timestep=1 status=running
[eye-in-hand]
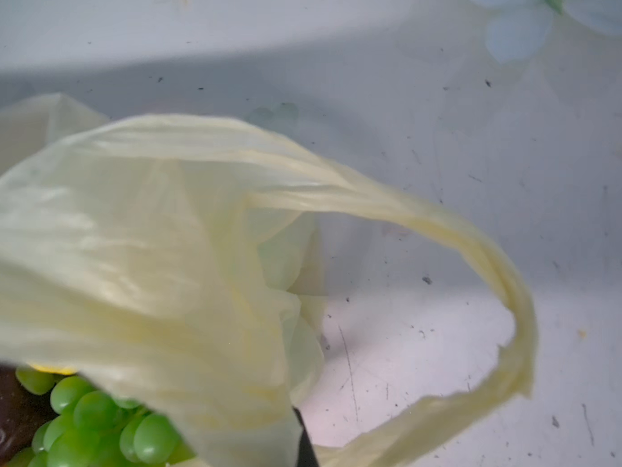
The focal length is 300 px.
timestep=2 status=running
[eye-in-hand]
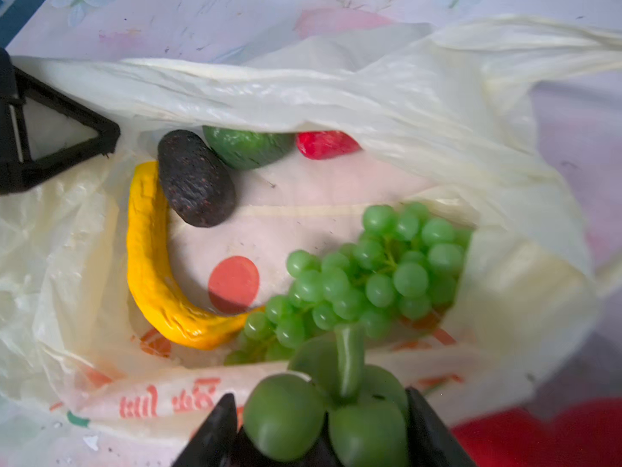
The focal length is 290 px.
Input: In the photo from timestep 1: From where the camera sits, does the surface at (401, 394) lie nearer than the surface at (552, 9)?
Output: yep
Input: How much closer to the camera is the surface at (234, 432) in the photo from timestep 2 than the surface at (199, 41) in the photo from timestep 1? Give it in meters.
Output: 0.14m
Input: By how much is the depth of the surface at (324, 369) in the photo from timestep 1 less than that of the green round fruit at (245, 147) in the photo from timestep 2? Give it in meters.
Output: 0.05m
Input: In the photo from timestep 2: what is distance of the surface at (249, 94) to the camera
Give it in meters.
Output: approx. 0.13m
